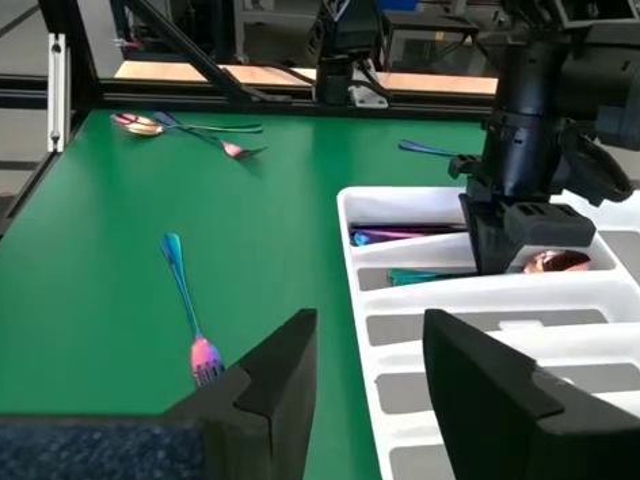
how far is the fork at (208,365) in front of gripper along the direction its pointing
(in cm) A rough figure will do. 19cm
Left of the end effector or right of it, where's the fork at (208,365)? left
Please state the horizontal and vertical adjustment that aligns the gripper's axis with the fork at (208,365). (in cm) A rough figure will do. left by 11cm, down by 15cm
